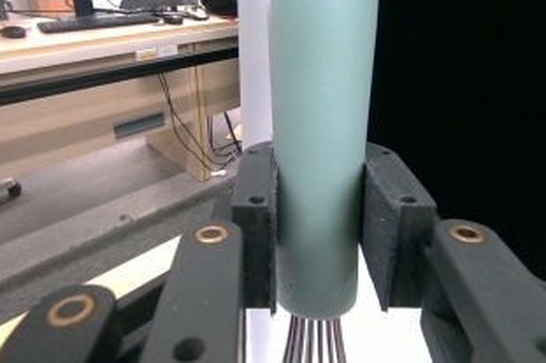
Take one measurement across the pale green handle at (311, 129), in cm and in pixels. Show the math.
True size ≈ 2.3 cm
Endpoints: (273, 128), (365, 131)
Size in the image = sqrt((365 - 273)^2 + (131 - 128)^2) = 92 px
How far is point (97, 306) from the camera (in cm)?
5.8
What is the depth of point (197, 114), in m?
1.677
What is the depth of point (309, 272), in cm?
10.4
